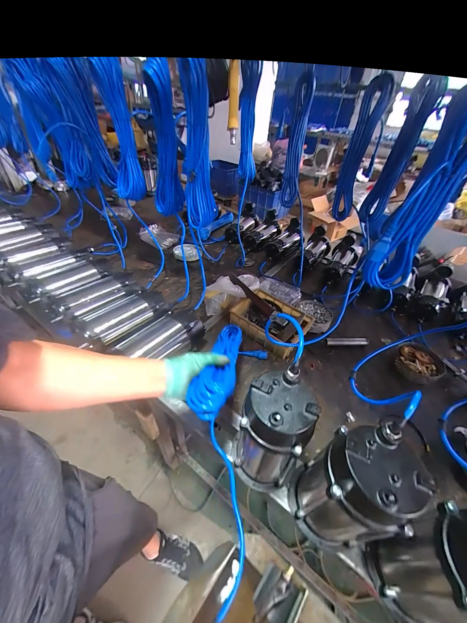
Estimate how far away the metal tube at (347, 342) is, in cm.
82.5
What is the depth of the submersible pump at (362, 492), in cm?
40.2
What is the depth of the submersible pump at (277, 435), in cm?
46.7
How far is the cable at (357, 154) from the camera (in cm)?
69.7
